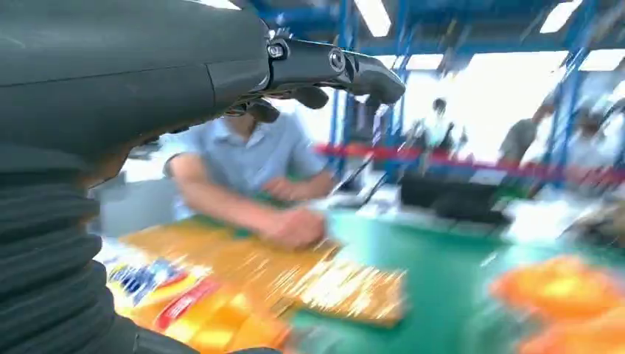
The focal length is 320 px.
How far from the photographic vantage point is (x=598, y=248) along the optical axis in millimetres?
606
